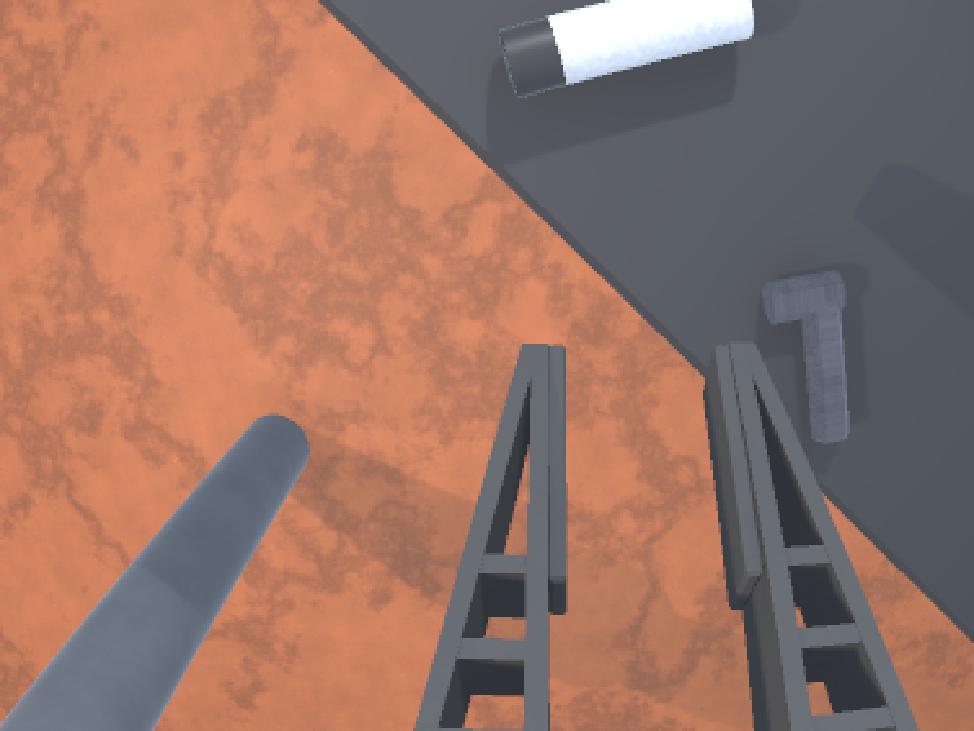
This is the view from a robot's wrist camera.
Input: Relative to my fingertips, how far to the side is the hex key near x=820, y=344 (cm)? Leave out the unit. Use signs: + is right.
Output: 4.6
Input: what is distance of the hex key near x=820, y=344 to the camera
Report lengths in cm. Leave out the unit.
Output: 17.3
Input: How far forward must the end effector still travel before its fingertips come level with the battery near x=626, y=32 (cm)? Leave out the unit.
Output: 7.6
